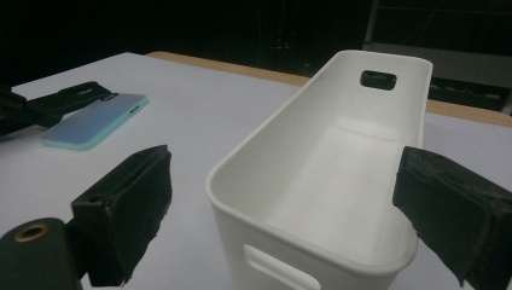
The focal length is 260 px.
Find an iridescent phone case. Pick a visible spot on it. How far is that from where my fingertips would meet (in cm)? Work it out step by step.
Where the fingertips would meet: at (276, 164), depth ≈ 11.2 cm
Iridescent phone case: at (89, 123), depth ≈ 36.1 cm
Ahead = object depth - fingertip depth = 36.1 - 11.2 = 24.9 cm
Right of the fingertips ≈ -23.8 cm
Down from the fingertips ≈ -3.7 cm
Distance = √(ahead² + right² + down²) = √(24.9² + (-23.8)² + (-3.7)²) = 34.6 cm
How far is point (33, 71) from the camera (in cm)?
98.4
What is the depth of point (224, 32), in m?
1.55
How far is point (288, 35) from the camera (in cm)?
203.3
